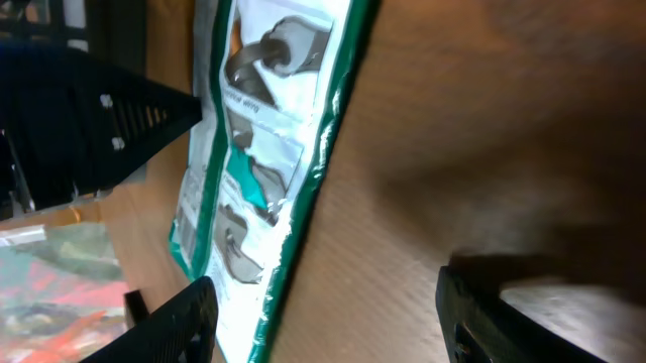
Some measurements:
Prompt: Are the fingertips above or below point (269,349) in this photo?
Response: above

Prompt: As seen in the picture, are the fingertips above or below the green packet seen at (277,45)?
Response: below

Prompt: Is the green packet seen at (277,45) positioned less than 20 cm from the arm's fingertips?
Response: yes

